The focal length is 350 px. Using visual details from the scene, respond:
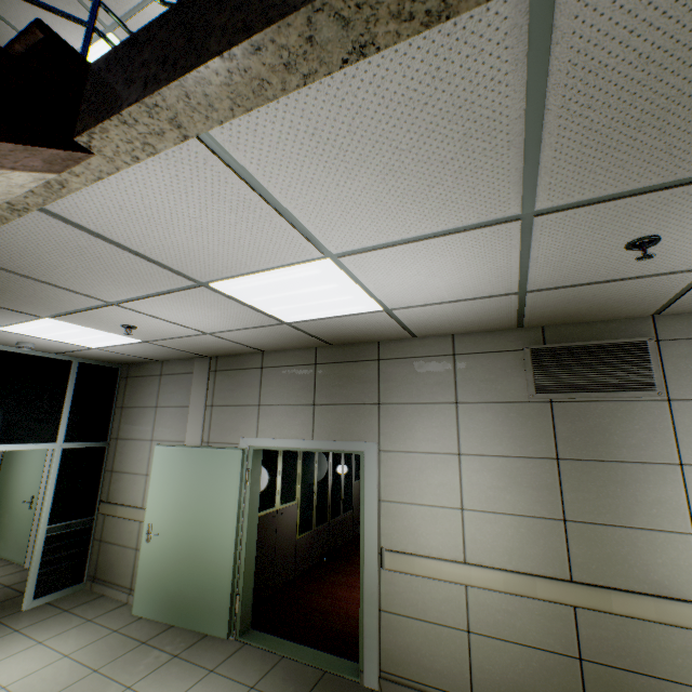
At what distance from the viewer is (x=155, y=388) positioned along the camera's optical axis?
210 inches

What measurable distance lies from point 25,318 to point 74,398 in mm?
2371

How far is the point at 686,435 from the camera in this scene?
2670 mm

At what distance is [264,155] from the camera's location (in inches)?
48.8

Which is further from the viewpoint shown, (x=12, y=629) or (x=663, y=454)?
(x=12, y=629)

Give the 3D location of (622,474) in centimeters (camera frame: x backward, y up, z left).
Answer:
(-278, -103, -222)

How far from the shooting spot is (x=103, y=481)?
5.37 meters

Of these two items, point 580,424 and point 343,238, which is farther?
point 580,424

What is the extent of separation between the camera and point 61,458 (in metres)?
4.92

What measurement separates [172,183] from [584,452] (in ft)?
11.4

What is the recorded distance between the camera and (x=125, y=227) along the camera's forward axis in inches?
67.5

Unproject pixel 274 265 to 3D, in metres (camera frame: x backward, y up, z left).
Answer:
(-2.09, 0.49, 0.44)

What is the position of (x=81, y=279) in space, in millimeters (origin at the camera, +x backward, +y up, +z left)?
(-2346, 451, 1792)

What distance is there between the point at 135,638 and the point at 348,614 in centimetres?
246

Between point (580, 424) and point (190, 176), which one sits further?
point (580, 424)

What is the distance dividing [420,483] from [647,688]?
2.02 meters

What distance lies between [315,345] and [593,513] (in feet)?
10.0

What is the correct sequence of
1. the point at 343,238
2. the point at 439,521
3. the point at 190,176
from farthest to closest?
the point at 439,521 > the point at 343,238 > the point at 190,176

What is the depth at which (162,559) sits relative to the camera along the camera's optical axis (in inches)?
171

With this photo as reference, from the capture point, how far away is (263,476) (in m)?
4.84

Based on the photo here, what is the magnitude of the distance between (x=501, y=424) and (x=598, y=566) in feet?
4.08

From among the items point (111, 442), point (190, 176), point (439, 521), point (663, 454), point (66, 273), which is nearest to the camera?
point (190, 176)

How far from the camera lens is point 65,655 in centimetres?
357
